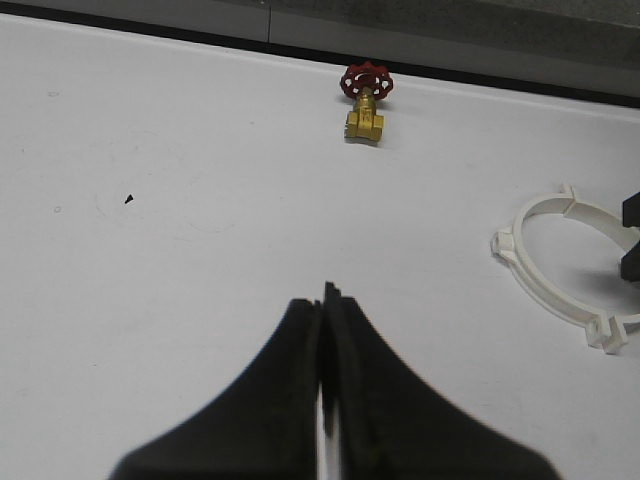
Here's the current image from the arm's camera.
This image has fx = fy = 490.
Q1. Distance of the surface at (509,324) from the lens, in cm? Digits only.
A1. 36.7

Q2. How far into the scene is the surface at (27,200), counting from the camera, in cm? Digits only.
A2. 38.0

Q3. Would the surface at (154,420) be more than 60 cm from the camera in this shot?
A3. No

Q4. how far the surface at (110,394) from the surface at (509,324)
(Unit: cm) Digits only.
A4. 27.7

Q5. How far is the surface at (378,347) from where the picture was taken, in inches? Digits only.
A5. 3.7

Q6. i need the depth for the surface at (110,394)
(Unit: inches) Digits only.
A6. 11.8

